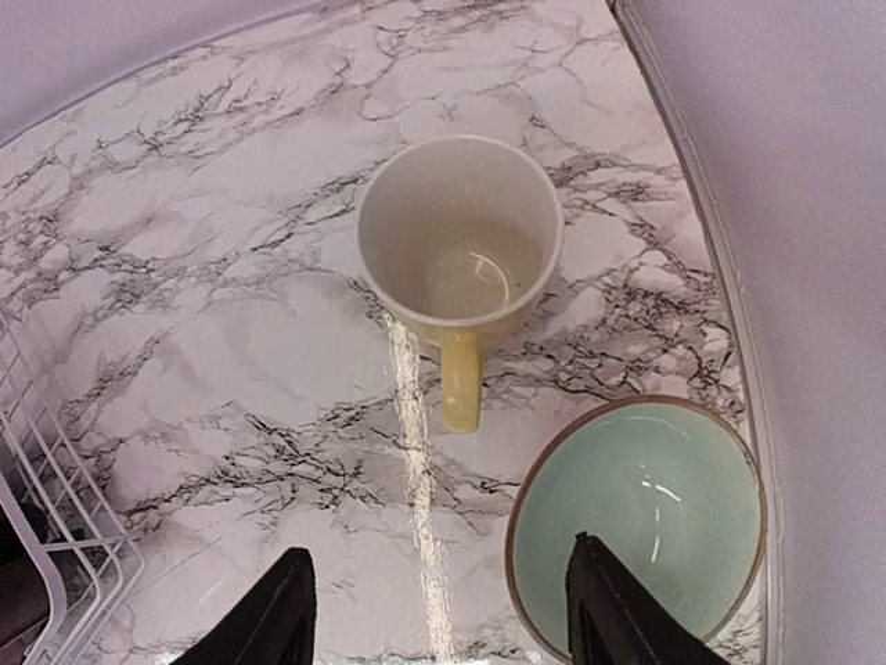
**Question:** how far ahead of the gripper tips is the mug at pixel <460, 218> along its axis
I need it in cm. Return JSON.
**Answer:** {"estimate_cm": 17.2}

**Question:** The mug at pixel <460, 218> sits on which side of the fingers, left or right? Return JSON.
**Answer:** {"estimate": "right"}

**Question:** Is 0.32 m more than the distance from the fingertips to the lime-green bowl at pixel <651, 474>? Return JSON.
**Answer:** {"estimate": true}

